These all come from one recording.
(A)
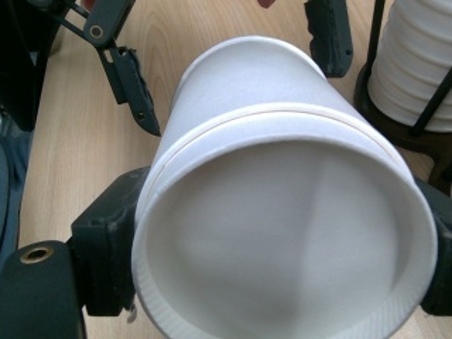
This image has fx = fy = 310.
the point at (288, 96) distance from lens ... 0.065 m
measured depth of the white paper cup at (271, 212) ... 0.068 m
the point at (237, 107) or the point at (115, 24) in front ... The point at (237, 107)
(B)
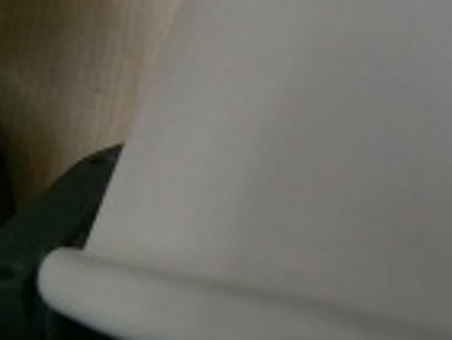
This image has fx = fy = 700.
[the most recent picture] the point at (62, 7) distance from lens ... 0.181 m
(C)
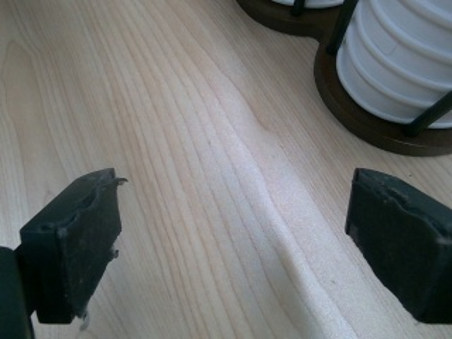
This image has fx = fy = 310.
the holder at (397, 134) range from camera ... 0.165 m
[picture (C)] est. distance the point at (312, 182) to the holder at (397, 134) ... 0.050 m
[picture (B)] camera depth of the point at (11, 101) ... 0.182 m
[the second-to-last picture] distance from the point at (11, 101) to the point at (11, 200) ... 0.024 m
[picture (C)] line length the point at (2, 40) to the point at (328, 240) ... 0.255 m
